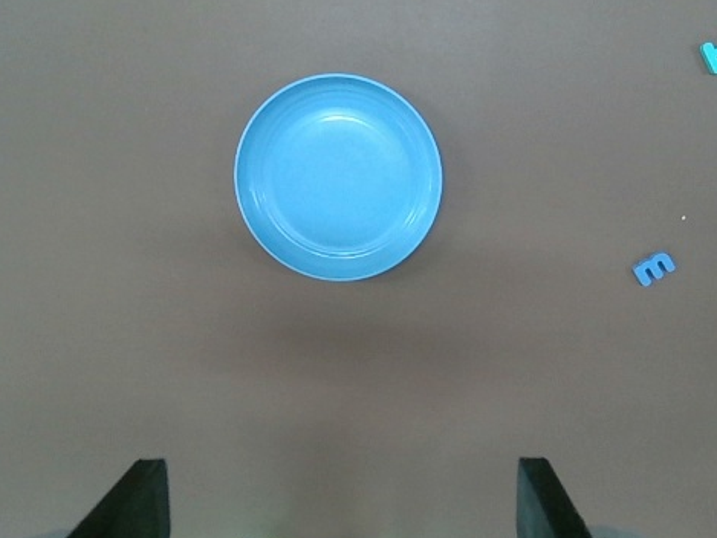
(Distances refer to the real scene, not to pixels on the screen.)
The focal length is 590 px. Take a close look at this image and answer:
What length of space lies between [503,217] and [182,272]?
13.10 inches

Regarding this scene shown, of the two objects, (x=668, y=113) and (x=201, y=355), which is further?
(x=201, y=355)

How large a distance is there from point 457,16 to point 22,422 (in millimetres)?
636

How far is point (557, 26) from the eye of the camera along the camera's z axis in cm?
53.3

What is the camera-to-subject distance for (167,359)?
2.126ft

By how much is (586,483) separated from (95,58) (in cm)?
67.9

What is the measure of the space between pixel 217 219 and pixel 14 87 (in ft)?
0.759

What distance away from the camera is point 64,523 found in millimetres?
713

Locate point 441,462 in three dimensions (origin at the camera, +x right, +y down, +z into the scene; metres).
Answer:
(0.092, 0.215, 0.662)

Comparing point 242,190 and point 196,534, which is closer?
point 242,190

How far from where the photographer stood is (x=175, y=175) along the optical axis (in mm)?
593

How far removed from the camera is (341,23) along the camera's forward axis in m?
0.544

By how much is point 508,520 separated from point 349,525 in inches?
7.17

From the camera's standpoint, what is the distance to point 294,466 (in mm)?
675

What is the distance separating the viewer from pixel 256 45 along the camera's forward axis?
0.554 meters

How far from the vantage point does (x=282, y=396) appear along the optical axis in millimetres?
652

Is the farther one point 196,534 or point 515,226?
point 196,534

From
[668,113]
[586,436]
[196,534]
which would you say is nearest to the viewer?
[668,113]

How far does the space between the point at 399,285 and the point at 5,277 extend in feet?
1.357

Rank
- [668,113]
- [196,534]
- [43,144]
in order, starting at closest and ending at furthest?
[668,113]
[43,144]
[196,534]

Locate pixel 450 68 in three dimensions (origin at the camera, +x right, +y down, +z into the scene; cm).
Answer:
(8.7, -19.0, 54.9)

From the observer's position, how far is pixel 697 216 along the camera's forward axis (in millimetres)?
573

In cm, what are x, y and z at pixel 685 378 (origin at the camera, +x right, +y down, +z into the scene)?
(34.9, 11.7, 62.0)
